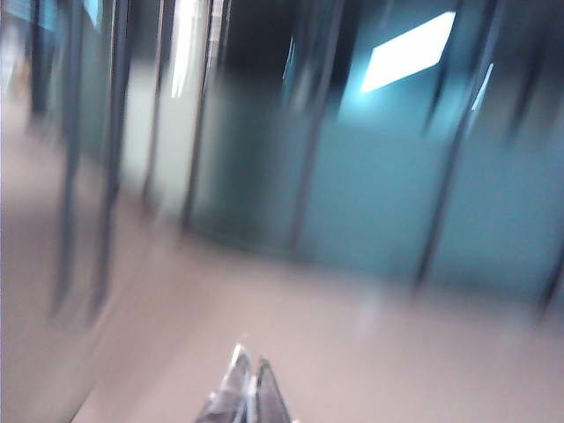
Prompt: Is point [482, 169] less than 3 feet away from where the picture was taken? (Y/N)
Response: N.

